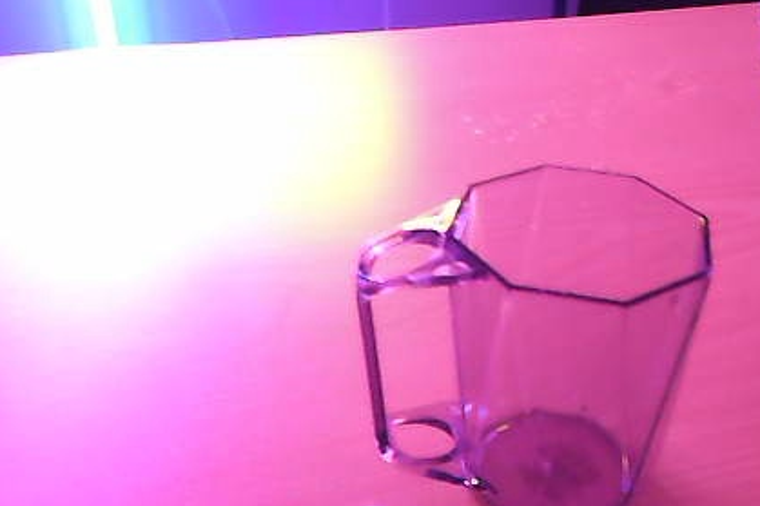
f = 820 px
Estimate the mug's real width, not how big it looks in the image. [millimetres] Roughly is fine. 98 mm
